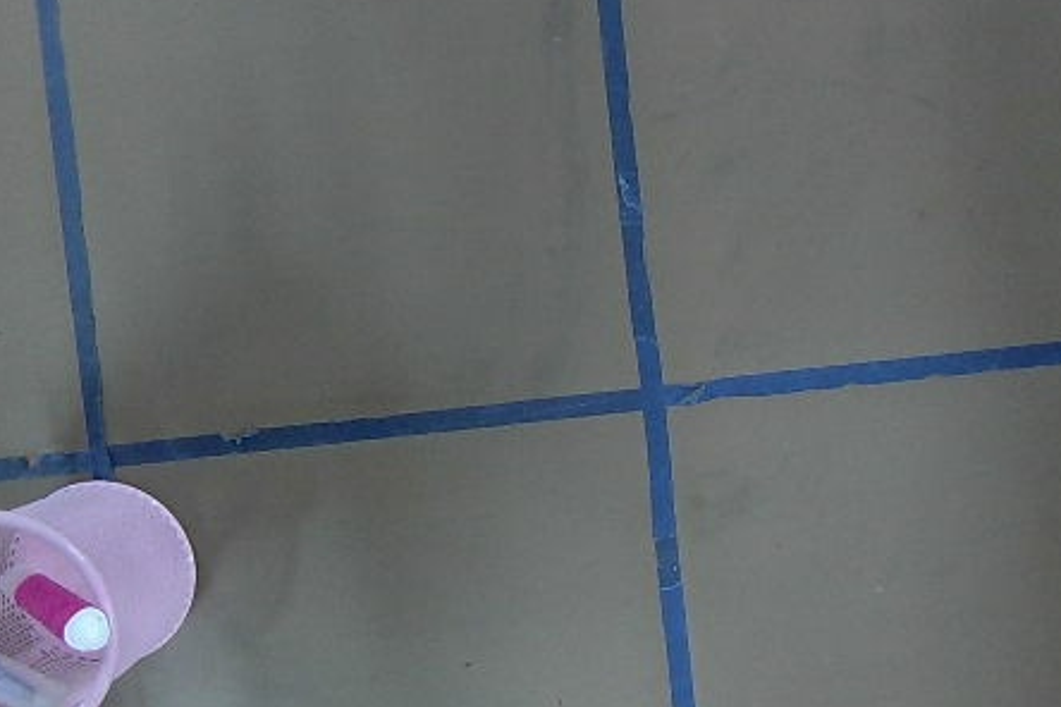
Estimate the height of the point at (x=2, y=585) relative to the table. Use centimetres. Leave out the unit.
2.5
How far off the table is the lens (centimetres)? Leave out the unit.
48.6
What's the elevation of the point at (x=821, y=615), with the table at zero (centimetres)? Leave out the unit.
0.0
